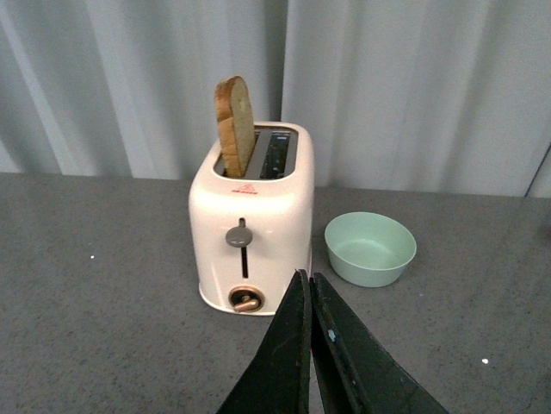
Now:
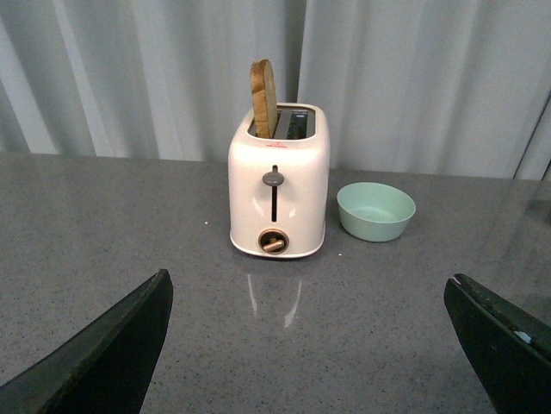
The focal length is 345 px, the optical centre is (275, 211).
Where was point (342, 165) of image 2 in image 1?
[334, 181]
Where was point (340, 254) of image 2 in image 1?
hidden
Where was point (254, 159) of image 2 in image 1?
[218, 209]
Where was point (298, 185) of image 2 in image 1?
[272, 239]
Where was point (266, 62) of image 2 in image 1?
[236, 80]
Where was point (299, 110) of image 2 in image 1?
[280, 131]
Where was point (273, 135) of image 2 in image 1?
[245, 170]
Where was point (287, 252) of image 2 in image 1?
[263, 309]
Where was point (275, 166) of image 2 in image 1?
[242, 218]
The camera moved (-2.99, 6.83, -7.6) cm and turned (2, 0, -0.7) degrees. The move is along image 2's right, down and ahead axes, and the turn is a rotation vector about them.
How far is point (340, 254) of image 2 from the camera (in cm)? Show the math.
Match in image 1: hidden, so can't triangulate
Estimated depth ≈ 49.4 cm
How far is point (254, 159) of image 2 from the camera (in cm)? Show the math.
Match in image 1: (218, 209)
Lens distortion: small
With the camera's turn undone = (218, 209) rotated by (-2, 0, 0.7) degrees = (218, 220)
Parallax in y = 220 − 159 = 61 px
Pixels from centre = 220 − 211 = 9 px
Depth = (focal length × move down − pixels from centre × move ahead) ÷ parallax = (345 × 6.83 − 9 × (-7.6)) ÷ 61 = (2356.35 − (-68.4)) ÷ 61 = 2424.75 ÷ 61 = 39.8 cm
